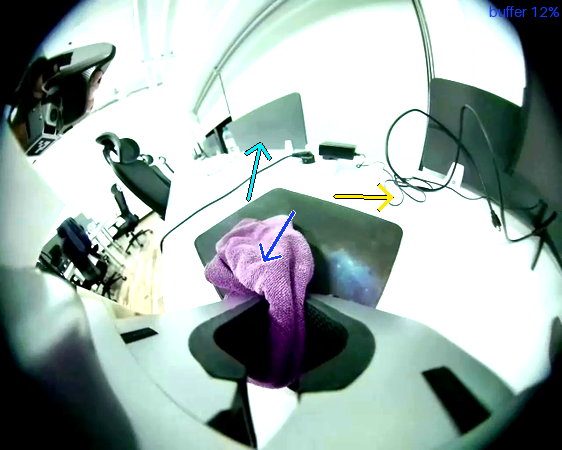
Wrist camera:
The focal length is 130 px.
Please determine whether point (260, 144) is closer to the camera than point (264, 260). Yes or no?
No
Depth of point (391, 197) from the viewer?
195 millimetres
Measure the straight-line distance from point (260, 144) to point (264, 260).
816 millimetres
